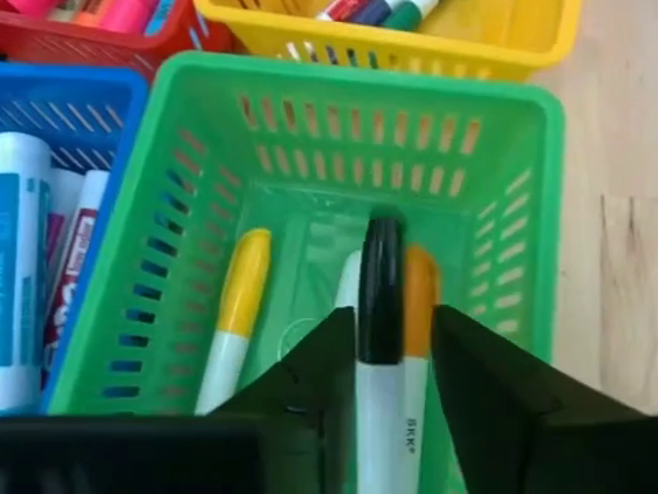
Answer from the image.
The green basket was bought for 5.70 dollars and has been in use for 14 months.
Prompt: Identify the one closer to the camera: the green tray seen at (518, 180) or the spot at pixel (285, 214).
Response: The green tray seen at (518, 180)

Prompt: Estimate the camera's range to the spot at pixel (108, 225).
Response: ~12.0 cm

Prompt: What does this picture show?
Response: A dark gripper is at a black-capped marker over a green plastic basket, with other colourful baskets of pens and markers around it.

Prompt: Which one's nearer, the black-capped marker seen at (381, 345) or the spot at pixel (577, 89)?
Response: The black-capped marker seen at (381, 345)

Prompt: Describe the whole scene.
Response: Several plastic baskets in green, blue, red and yellow sit close together on a light wooden surface. The green one in the middle holds a few white-bodied markers, including ones with yellow and orange caps, and dark gripper fingers are on either side of a black-capped marker. The other baskets hold more pens, markers and similar items.

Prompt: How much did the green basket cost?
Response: The green basket cost 5.70 dollars.

